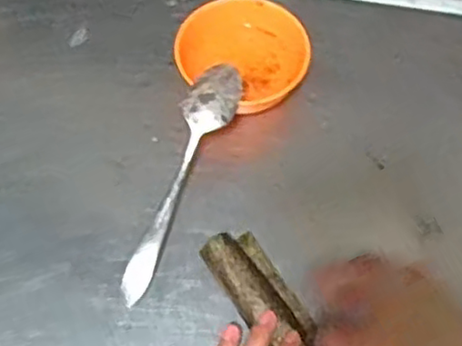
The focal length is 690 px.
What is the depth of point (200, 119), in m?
0.509
